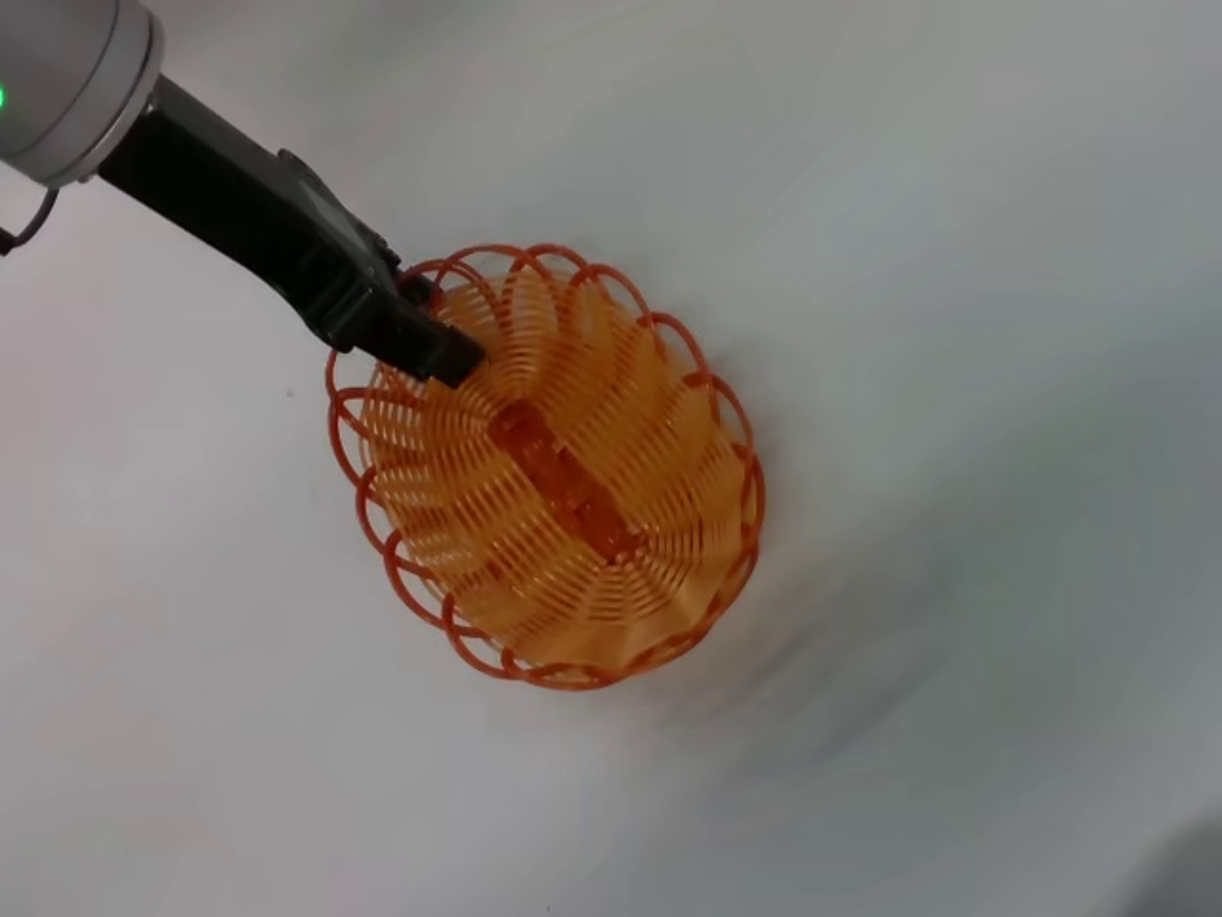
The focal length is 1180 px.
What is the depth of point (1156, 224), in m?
0.35
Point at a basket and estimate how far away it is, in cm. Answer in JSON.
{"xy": [573, 514], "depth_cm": 33.5}
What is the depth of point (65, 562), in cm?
40.8
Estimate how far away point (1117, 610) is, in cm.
33.1
